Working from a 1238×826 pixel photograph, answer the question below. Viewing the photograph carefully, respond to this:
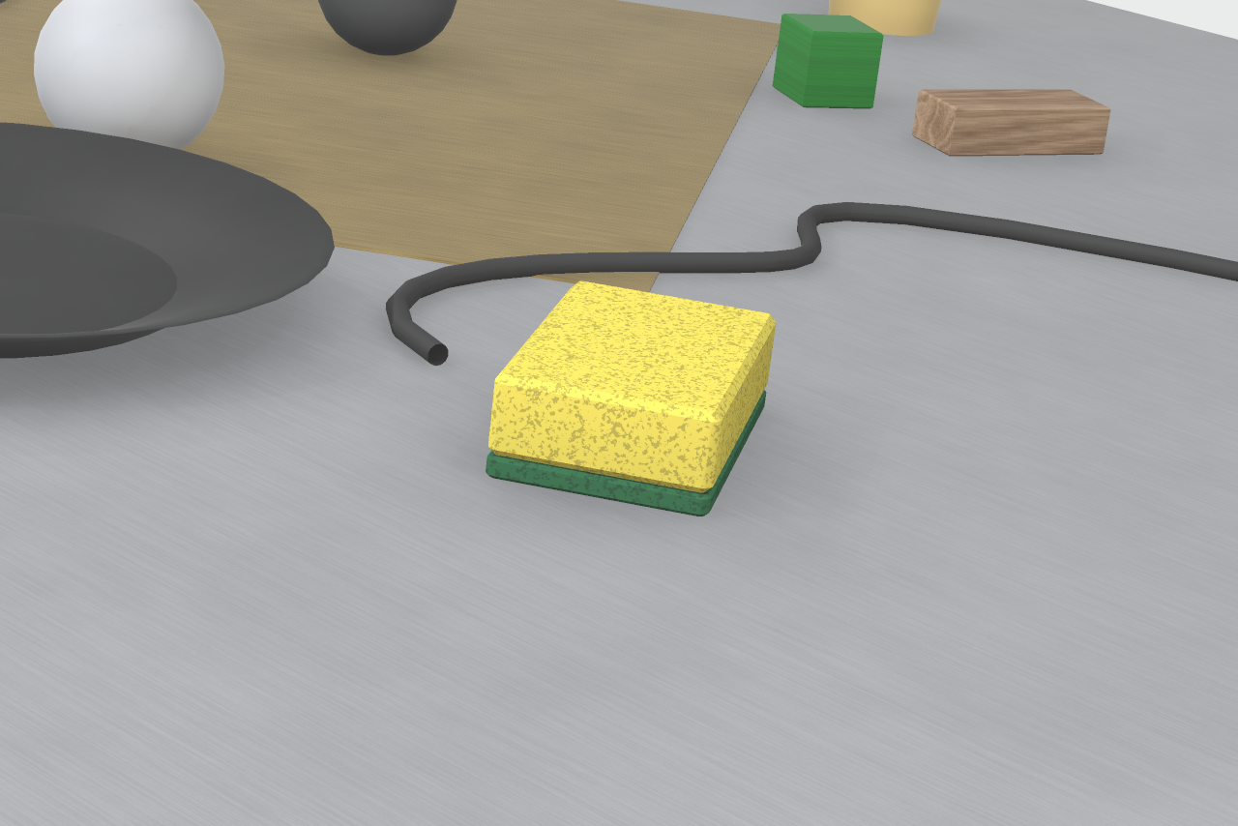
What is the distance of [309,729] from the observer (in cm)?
55.6

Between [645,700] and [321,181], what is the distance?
0.380 meters

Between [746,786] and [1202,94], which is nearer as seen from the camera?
[746,786]

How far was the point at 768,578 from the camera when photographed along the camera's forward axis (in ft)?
2.147

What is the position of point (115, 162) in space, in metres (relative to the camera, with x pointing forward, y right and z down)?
(0.864, -0.158, -0.079)

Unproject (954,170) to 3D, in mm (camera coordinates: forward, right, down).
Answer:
(1036, 126, -91)

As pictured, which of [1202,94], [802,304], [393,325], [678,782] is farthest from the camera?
[1202,94]

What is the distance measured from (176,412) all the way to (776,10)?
24.55 inches

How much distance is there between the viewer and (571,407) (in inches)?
26.89

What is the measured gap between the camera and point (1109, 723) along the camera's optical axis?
601 mm

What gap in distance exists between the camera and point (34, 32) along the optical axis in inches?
42.25

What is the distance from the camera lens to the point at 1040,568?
680 mm

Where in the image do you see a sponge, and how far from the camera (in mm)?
[632, 398], 681 mm

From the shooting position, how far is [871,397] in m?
0.785

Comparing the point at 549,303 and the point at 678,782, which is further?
the point at 549,303

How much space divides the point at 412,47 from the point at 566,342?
1.324 ft

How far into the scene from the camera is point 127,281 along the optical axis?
794 millimetres

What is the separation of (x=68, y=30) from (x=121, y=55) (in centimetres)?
2.1
